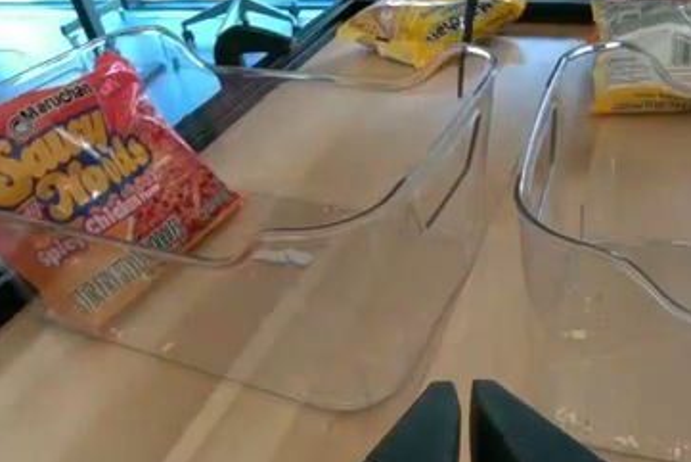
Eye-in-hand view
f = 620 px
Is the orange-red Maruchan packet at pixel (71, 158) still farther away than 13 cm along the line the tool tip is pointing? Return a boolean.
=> True
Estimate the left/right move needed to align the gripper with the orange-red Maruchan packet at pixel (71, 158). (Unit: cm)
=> left 18.2
